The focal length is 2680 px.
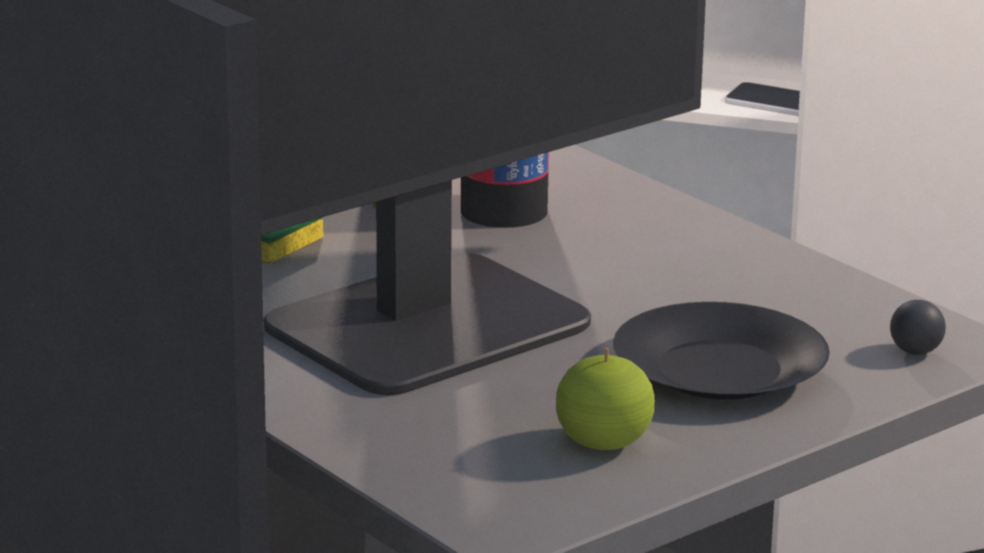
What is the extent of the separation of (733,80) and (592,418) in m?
1.89

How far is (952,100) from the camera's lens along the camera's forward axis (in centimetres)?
333.6

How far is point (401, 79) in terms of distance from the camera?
2004mm

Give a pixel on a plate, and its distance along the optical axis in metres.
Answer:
[722, 349], 2.069 metres

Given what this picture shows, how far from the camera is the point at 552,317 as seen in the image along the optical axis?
82.83 inches

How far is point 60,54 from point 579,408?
1.575 ft

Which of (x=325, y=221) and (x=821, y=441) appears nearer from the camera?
(x=821, y=441)

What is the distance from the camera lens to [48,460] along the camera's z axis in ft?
5.79

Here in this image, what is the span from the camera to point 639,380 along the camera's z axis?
189.8 centimetres

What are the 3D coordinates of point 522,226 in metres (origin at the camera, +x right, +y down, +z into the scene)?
(0.026, -0.043, 2.298)

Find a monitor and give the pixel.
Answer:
[432, 125]

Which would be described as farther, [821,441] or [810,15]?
[810,15]

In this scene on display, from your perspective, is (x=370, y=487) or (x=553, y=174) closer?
(x=370, y=487)

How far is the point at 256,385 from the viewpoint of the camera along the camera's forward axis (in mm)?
1557

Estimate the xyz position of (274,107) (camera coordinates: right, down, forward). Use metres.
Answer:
(-0.157, -0.122, 1.935)

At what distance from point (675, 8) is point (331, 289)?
0.36 m

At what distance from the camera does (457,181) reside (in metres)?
2.39

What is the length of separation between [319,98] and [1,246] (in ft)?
1.02

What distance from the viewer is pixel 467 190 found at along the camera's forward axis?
7.546 feet
